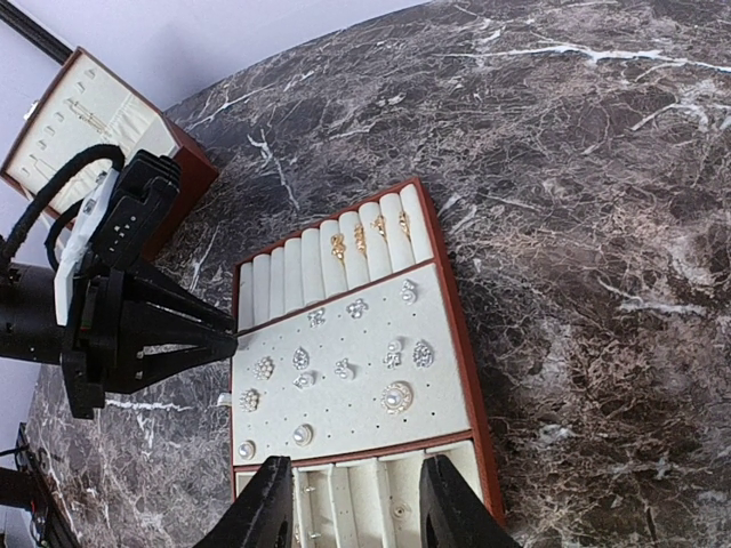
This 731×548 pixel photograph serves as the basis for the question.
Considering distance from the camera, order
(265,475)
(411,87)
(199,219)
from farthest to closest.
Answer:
(199,219) → (411,87) → (265,475)

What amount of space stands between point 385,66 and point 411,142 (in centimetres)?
11.9

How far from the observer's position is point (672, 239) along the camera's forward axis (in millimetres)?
158

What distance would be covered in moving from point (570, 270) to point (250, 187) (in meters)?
0.30

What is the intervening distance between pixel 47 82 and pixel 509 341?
925 millimetres

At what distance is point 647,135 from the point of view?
7.21 inches

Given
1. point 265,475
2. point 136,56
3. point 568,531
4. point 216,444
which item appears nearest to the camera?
point 265,475

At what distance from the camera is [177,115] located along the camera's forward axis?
2.032 ft

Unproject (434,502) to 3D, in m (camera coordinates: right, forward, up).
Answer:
(0.018, 0.077, -0.052)

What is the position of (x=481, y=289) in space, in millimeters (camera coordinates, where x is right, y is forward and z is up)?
(70, 208, -8)

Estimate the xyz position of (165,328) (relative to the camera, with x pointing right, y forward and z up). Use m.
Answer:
(-0.103, 0.195, -0.029)

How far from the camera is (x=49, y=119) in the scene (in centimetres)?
42.2

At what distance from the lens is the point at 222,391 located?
0.28 m

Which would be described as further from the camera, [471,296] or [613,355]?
[471,296]

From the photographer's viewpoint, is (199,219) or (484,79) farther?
(199,219)

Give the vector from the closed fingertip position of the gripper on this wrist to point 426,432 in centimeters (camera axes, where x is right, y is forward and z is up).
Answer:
(3.3, 7.5, -2.0)

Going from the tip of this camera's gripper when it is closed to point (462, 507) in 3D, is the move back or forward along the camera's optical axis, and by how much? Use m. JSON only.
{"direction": "back", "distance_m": 0.027}

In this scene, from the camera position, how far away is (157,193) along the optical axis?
0.14 meters

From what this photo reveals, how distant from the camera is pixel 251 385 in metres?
0.23

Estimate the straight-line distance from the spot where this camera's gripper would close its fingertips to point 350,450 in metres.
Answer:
0.10

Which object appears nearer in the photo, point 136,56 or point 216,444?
point 216,444

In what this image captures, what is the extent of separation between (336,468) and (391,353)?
2.64 inches

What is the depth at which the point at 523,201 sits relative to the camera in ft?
0.70

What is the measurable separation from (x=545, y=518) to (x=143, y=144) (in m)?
0.60

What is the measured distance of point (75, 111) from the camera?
17.25 inches

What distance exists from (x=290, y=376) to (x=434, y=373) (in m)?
0.09

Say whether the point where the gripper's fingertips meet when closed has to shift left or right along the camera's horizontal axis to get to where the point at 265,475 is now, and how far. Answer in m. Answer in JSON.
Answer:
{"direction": "left", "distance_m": 0.021}
